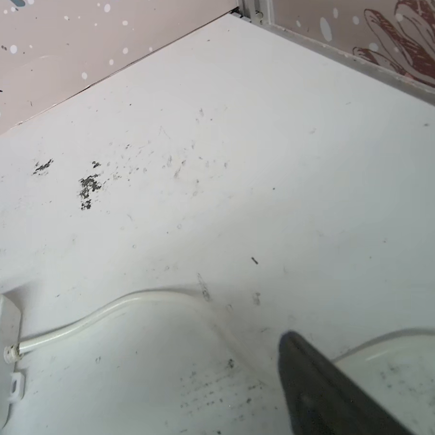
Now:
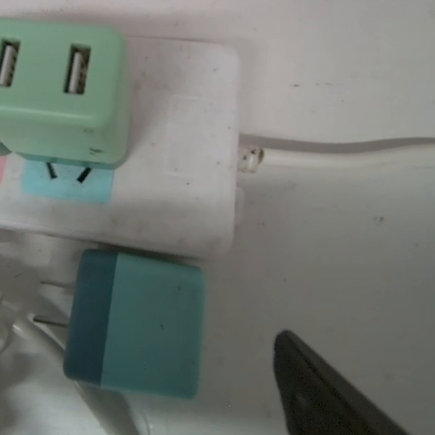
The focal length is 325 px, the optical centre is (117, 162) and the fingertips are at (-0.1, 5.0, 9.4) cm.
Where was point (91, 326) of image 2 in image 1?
out of view
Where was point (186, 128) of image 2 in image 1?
out of view
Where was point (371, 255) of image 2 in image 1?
[93, 385]
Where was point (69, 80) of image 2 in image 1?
out of view
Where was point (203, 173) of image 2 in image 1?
out of view
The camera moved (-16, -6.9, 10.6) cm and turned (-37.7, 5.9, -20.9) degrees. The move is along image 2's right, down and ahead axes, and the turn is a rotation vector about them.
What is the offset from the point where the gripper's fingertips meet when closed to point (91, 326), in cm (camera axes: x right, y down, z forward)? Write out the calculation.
Same point in image 1: out of view, so can't triangulate
Estimated depth ≈ 11.1 cm
Right of the camera ≈ -0.9 cm
Down from the camera ≈ 5.2 cm
Offset = (right, down, depth) - fingertips = (-0.9, 5.2, 11.1) - (-0.1, 5.0, 9.4) = (-0.8, 0.2, 1.7) cm
Would the fingertips close on that exact spot? maybe
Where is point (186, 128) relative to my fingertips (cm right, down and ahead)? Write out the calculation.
Same point in image 1: out of view, so can't triangulate
Estimated depth ≈ 12.0 cm
Right of the camera = (x - centre x) * depth / focal length = (186 - 117) * 12.0 / 325 = 2.5 cm
Down from the camera = (y - centre y) * depth / focal length = (128 - 162) * 12.0 / 325 = -1.3 cm
Offset = (right, down, depth) - fingertips = (2.5, -1.3, 12.0) - (-0.1, 5.0, 9.4) = (2.6, -6.3, 2.6) cm
Would the fingertips close on that exact spot? no
